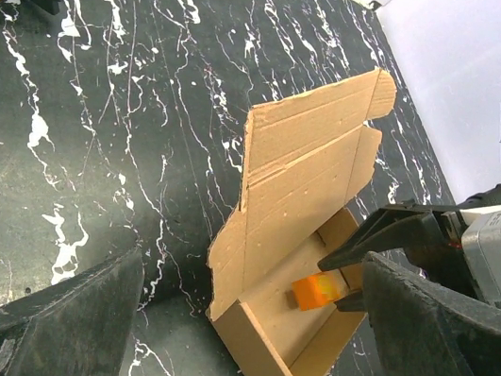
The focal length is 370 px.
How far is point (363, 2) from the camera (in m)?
0.804
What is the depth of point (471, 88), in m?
0.739
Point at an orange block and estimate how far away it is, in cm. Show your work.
Pixel: (314, 291)
Endpoints: (296, 298), (335, 283)
Apparent span = sqrt((335 - 296)^2 + (298 - 283)^2) = 42 px
True span ≈ 4.0 cm
Distance = focal length * true span / apparent span = 370 * 4.0 / 42 = 35.2 cm
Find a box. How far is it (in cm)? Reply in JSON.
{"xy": [310, 146], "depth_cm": 26.7}
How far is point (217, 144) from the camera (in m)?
0.379
